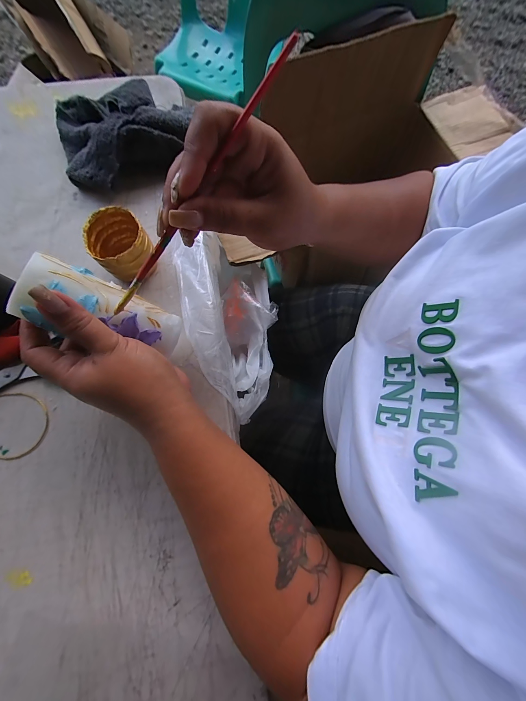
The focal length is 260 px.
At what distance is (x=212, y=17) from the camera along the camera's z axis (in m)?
1.583

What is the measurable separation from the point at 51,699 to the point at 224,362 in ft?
0.970

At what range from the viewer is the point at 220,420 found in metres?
0.259

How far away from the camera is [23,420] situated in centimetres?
25.4

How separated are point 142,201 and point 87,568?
0.391 m

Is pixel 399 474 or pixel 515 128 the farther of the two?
pixel 515 128

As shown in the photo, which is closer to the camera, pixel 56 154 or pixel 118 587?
pixel 118 587

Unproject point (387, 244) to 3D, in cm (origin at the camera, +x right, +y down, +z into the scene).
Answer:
(13.0, -11.1, 26.6)

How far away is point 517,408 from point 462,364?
0.117 feet

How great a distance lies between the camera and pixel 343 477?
0.217 m

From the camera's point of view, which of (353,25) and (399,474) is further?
(353,25)

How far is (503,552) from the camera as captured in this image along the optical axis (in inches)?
4.76

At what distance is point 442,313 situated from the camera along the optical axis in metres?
0.182

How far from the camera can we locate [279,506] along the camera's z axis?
0.652 feet

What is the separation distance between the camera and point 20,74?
4.100 feet

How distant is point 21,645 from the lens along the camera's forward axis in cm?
20.4

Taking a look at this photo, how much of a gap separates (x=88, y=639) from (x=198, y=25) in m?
1.575

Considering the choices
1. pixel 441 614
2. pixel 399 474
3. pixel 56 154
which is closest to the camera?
pixel 441 614

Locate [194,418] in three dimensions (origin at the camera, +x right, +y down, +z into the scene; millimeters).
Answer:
(-51, 51, 192)

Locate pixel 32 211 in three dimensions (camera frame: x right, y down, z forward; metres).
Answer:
(-0.287, -0.172, 0.318)

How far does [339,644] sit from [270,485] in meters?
0.096

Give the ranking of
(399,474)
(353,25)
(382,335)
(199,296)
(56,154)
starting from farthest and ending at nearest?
(353,25) > (56,154) > (199,296) > (382,335) > (399,474)

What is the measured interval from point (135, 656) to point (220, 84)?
1368 mm
